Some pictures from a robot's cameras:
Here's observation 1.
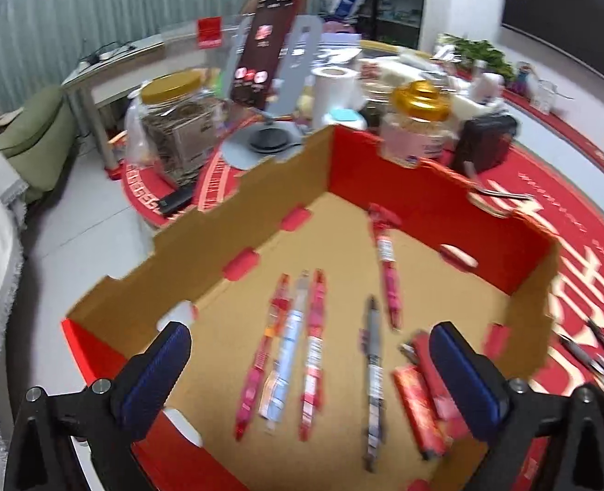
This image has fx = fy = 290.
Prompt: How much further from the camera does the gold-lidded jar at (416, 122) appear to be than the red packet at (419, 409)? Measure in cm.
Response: 16.4 centimetres

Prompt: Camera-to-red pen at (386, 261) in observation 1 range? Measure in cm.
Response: 25.7 centimetres

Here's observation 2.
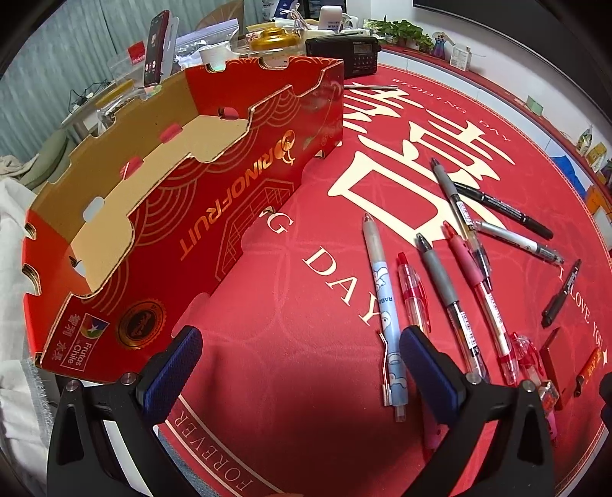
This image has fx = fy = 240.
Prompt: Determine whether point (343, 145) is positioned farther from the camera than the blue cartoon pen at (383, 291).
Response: yes

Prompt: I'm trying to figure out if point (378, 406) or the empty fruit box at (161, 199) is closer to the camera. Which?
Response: the empty fruit box at (161, 199)

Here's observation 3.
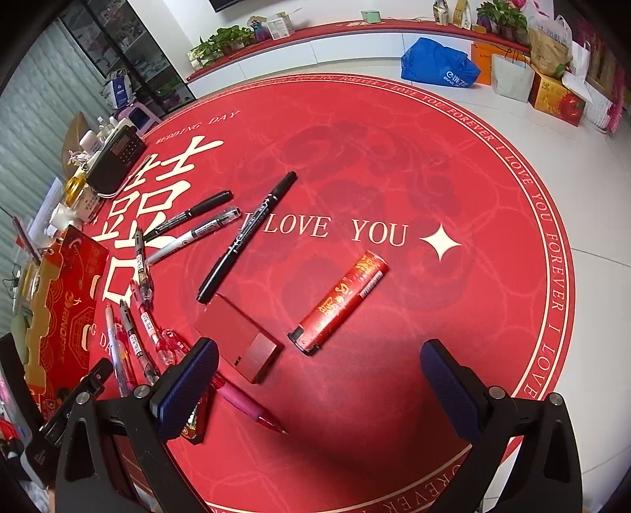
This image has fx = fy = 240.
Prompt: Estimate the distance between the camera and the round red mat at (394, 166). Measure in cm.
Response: 19.4 centimetres

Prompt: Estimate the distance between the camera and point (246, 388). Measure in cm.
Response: 15.3 centimetres

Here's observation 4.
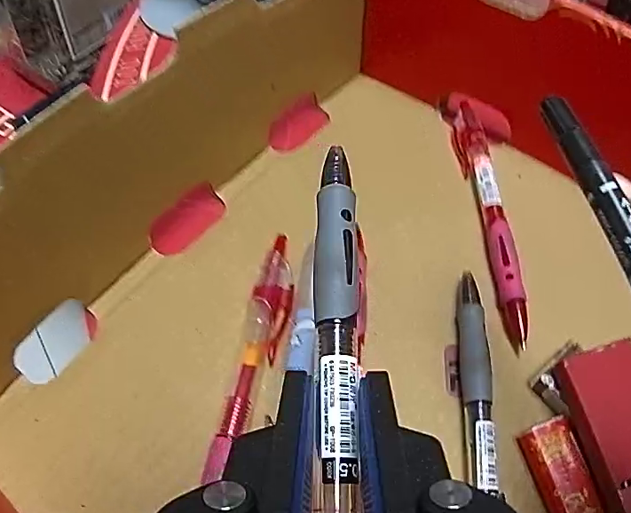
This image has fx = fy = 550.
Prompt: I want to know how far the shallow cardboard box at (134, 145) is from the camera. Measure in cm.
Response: 19.3 centimetres

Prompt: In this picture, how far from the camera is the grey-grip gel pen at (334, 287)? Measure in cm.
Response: 13.4 centimetres

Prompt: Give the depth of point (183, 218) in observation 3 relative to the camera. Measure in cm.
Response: 23.5 centimetres

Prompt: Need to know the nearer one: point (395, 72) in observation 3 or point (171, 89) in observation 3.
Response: point (395, 72) in observation 3

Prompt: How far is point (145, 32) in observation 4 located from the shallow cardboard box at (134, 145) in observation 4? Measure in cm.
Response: 19.3 centimetres

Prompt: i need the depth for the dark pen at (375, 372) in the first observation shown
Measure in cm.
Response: 18.8 centimetres

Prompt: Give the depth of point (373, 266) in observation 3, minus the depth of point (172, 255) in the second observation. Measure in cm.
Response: 4.8 centimetres

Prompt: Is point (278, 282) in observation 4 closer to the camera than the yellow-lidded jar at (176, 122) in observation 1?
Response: yes

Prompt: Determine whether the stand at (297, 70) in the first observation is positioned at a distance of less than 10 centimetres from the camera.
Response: no

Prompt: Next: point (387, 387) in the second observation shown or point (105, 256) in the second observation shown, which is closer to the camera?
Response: point (387, 387) in the second observation shown

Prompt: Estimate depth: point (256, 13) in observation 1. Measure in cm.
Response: 28.1 centimetres

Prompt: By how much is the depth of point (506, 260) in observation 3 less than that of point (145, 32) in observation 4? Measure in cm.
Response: 20.4 centimetres

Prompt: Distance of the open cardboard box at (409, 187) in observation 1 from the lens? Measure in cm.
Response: 25.3 centimetres

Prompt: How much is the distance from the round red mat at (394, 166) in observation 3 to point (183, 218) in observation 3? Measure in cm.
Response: 22.3 centimetres

